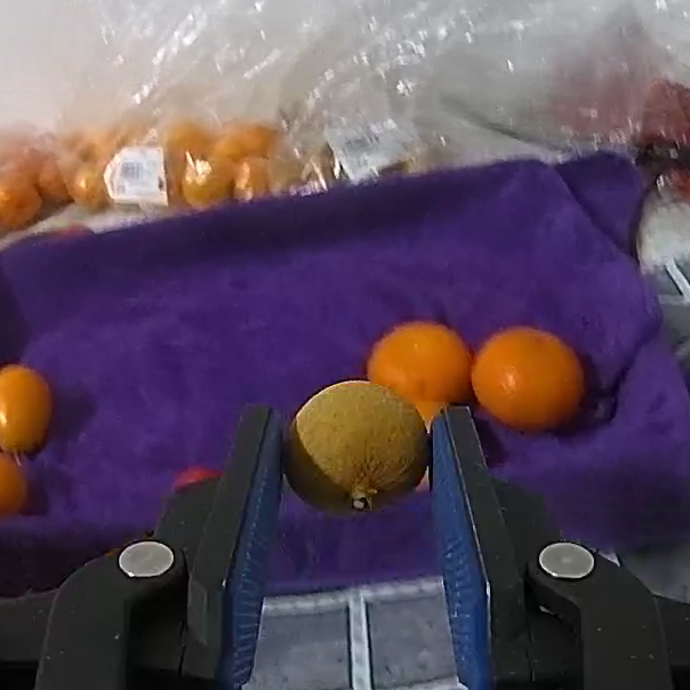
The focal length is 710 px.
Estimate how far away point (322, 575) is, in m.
0.211
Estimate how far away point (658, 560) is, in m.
0.198
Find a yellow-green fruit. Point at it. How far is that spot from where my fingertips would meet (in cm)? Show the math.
Where the fingertips would meet: at (362, 443), depth ≈ 12.9 cm
Yellow-green fruit: at (358, 447), depth ≈ 11.1 cm
Ahead = object depth − fingertip depth = 11.1 − 12.9 = -1.8 cm
Right of the fingertips ≈ -0.1 cm
Down from the fingertips ≈ -0.5 cm
Total distance = √(ahead² + right² + down²) = √((-1.8)² + (-0.1)² + (-0.5)²) = 1.9 cm
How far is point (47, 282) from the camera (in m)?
0.377
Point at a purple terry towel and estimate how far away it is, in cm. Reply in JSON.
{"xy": [155, 328], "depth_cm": 35.0}
